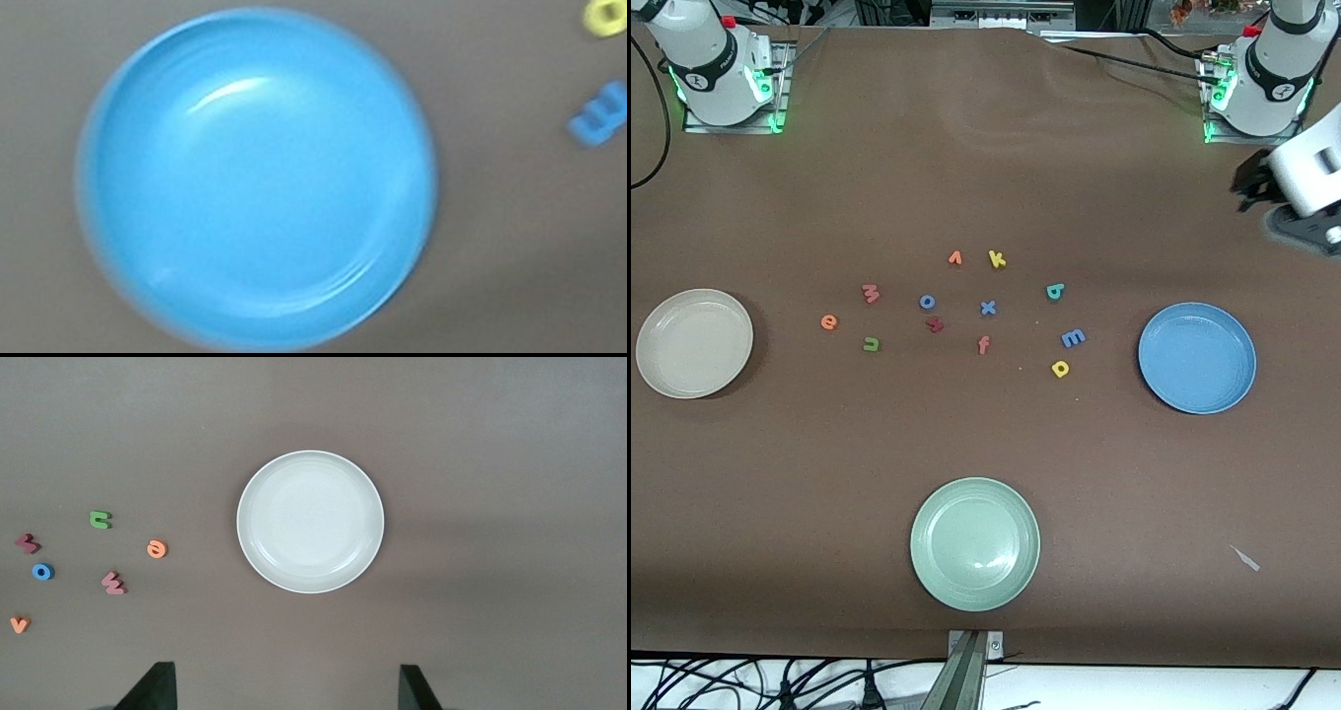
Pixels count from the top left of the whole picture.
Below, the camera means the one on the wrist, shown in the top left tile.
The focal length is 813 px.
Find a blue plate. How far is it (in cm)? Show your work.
Pixel: (258, 178)
Edge pixels: (132, 56), (381, 305)
Size in pixels = √((381 − 132)² + (305 − 56)²) = 352 px
Actual size ≈ 19.9 cm
Distance = focal length × actual size ÷ size in pixels = 813 × 19.9 ÷ 352 = 46.0 cm
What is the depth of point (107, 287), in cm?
49.9
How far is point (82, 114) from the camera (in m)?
0.470
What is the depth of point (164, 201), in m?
0.478
